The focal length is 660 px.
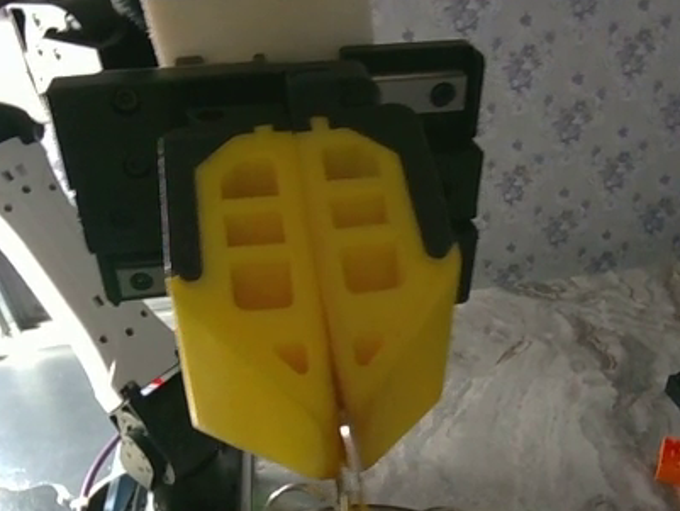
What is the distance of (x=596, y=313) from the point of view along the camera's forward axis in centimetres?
70.7

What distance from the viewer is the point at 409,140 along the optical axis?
132 mm

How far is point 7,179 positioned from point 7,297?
382mm

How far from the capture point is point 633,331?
677mm

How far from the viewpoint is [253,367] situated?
0.332 feet

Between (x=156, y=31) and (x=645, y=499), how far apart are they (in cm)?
50.8

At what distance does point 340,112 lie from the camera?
0.137 m

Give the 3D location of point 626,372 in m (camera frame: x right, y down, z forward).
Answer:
(0.270, 0.111, 0.627)

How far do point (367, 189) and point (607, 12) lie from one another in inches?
25.76

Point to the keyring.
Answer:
(350, 454)

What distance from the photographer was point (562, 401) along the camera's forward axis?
1.973 feet

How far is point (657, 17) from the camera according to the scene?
2.265 feet

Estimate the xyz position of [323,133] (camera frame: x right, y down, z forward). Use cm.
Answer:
(-0.3, -2.4, 13.2)

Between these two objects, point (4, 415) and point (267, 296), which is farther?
point (4, 415)

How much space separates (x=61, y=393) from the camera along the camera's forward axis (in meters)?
0.675

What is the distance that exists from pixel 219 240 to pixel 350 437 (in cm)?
4.1

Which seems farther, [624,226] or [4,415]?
[624,226]

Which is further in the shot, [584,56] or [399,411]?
[584,56]
